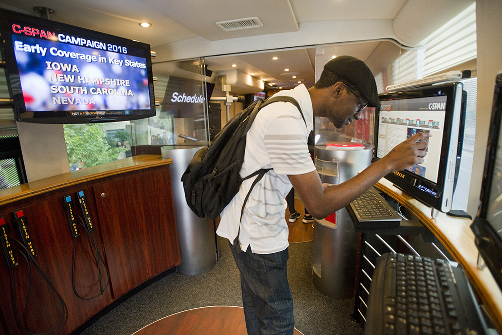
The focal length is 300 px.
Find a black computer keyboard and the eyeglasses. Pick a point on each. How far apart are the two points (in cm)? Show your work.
Black computer keyboard: at (374, 209), depth ≈ 130.5 cm
Eyeglasses: at (360, 100), depth ≈ 119.1 cm
Gap across the image ≈ 45.6 cm
Depth gap = 130.5 − 119.1 = 11.4 cm
Straight-line distance = √(gap across the image² + depth gap²) = √(45.6² + 11.4²) = 47.0 cm
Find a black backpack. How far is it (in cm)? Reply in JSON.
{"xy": [223, 164], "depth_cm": 123.4}
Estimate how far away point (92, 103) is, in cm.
194.3
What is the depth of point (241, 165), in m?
1.21
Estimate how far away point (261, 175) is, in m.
1.18
